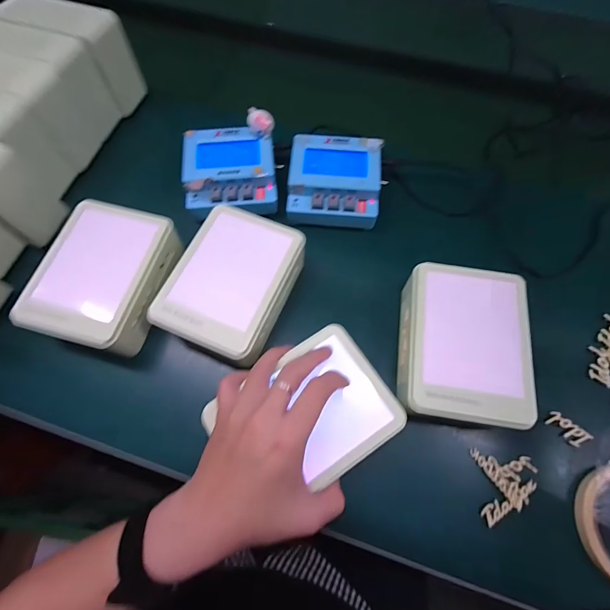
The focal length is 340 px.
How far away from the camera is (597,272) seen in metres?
0.379

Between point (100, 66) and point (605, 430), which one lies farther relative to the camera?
point (100, 66)

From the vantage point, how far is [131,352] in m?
0.337

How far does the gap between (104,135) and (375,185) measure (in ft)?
1.192

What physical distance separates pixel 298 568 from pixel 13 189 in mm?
505

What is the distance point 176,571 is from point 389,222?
39.4 centimetres

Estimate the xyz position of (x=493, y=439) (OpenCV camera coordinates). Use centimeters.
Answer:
(19.0, 13.6, 34.0)

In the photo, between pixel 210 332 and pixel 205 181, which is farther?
pixel 205 181

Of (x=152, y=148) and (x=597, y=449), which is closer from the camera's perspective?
(x=597, y=449)

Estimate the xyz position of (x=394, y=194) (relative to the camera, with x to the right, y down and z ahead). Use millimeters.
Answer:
(112, -138, 423)

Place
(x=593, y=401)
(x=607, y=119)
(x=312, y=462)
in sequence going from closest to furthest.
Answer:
(x=312, y=462), (x=593, y=401), (x=607, y=119)

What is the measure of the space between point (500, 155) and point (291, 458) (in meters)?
0.446

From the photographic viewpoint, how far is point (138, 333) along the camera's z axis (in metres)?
0.338

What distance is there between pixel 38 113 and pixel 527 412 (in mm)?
550

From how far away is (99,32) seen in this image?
38.7cm

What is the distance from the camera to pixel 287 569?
368 millimetres

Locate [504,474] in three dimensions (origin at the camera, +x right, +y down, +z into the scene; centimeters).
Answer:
(18.0, 15.2, 30.3)

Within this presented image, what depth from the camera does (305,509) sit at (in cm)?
24.1

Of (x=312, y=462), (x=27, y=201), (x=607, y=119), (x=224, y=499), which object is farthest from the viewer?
(x=607, y=119)

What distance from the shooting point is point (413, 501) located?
0.364 metres

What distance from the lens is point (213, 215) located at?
13.62 inches

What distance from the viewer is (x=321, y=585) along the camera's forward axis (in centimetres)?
36.3

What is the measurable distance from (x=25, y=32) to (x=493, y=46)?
65.1 cm
